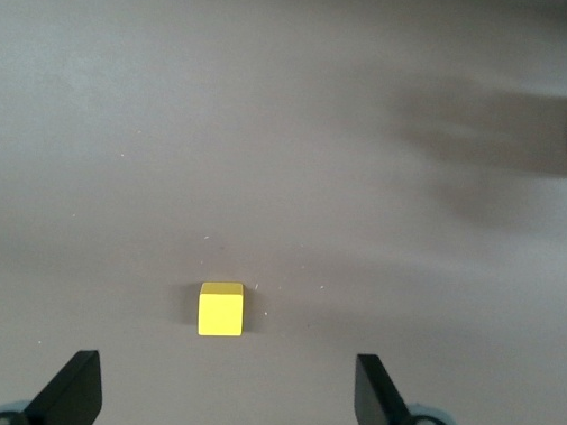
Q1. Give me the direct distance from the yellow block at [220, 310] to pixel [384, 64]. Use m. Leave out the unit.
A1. 0.345

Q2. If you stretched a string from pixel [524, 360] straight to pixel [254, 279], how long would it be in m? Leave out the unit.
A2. 0.363

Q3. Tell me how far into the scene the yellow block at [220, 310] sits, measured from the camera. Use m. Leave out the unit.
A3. 0.487

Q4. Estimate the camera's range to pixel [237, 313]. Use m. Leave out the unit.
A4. 0.487

